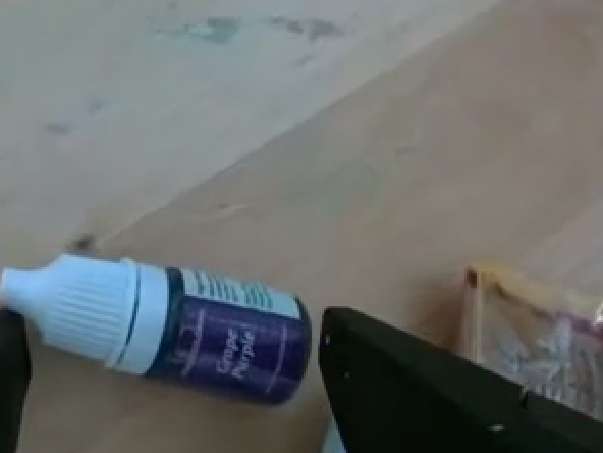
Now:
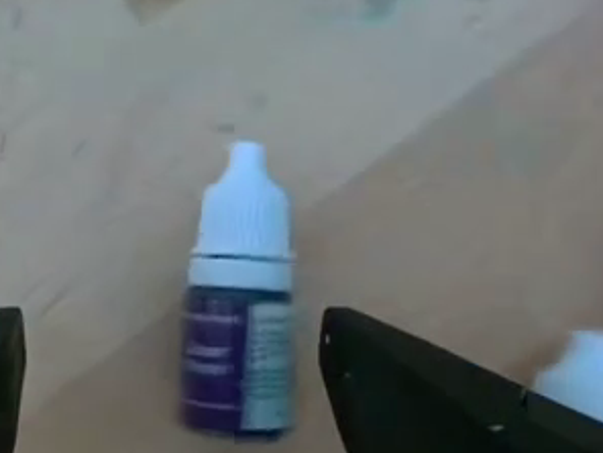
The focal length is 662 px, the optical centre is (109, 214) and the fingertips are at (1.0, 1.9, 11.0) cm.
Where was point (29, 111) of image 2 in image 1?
out of view
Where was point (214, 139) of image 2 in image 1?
[43, 140]
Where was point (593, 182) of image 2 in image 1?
[391, 224]
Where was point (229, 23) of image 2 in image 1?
[71, 22]
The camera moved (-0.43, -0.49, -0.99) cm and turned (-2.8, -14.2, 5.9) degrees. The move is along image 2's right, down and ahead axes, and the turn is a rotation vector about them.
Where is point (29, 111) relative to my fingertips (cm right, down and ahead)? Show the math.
Match in image 1: out of view, so can't triangulate
Depth ≈ 13.0 cm
Right of the camera = (x - centre x) · depth / focal length = (29 - 109) · 13.0 / 662 = -1.6 cm
Down from the camera = (y - centre y) · depth / focal length = (111 - 214) · 13.0 / 662 = -2.0 cm
Offset = (right, down, depth) - fingertips = (-1.6, -2.0, 13.0) - (1.0, 1.9, 11.0) = (-2.6, -3.9, 2.0) cm
Between the fingers? no
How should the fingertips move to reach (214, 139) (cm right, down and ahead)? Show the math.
Match in image 1: (43, 140)
Lens distortion: small
Corrected for the turn = (43, 140) rotated by (2.8, 14.2, -5.9) degrees = (199, 105)
Disparity in y = 105 - 139 = -34 px
Pixels from centre = 105 - 214 = -109 px
Depth = (focal length · move down - pixels from centre · move ahead) / disparity = (662 · (-0.49) - (-109) · (-0.99)) / (-34) = (-324.38 - 107.91) / (-34) = -432.29 / (-34) = 12.7 cm
Right of the camera = (x - centre x) · depth / focal length = (214 - 109) · 12.7 / 662 = 2.0 cm
Down from the camera = (y - centre y) · depth / focal length = (139 - 214) · 12.7 / 662 = -1.4 cm
Offset = (right, down, depth) - fingertips = (2.0, -1.4, 12.7) - (1.0, 1.9, 11.0) = (1.0, -3.3, 1.7) cm
Between the fingers? no
